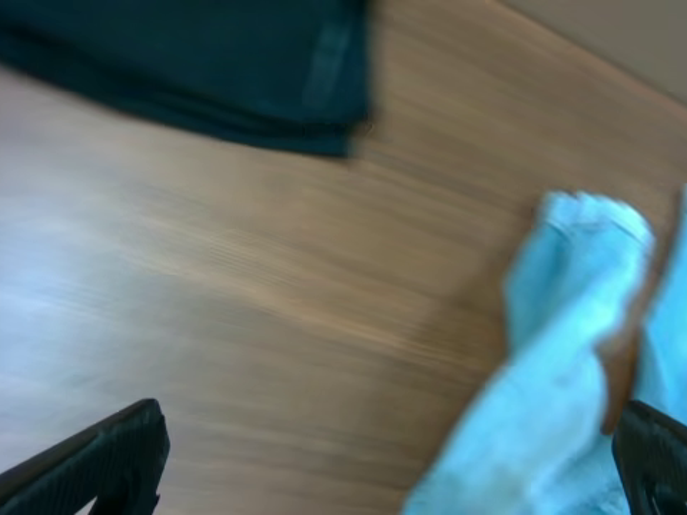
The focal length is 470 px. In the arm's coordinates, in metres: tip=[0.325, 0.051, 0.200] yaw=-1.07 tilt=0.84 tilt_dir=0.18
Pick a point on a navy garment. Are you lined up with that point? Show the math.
Navy garment: at (242, 70)
Where the gripper would land, going straight down: (275, 419)
Gap right in the picture ≈ -0.046 m
Gap up in the picture ≈ 0.226 m
Picture right, in the arm's axes = (cos(yaw), sin(yaw)) = (cos(-1.07), sin(-1.07)) = (0.480, -0.877)
Picture up, in the arm's axes = (-sin(yaw), cos(yaw)) = (0.877, 0.480)
Move = gap right * picture right + gap up * picture up = -0.046 * (0.480, -0.877) + 0.226 * (0.877, 0.480) = (0.176, 0.149) m
Goal = tip + move = (0.325, 0.051) + (0.176, 0.149) = (0.501, 0.200) m
Distance to move = sqrt(0.176^2 + 0.149^2) = 0.231 m
Lined up (within 0.02 m)? 0.231 >= 0.02, so no
